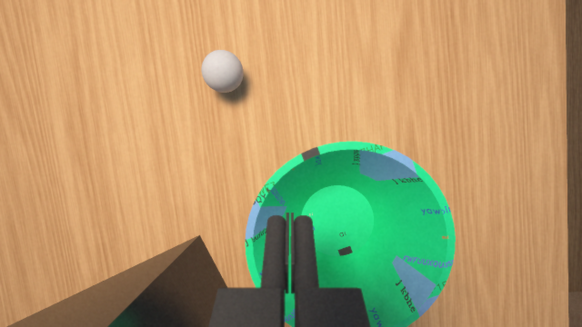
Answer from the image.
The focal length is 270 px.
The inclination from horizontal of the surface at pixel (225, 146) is 0 degrees.
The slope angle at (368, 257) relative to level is 58 degrees.
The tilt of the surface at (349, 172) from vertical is 32 degrees.
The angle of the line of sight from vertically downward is 6 degrees.
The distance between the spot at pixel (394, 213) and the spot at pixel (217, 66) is 14.8 centimeters.
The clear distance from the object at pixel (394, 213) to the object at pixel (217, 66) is 6.7 centimeters.
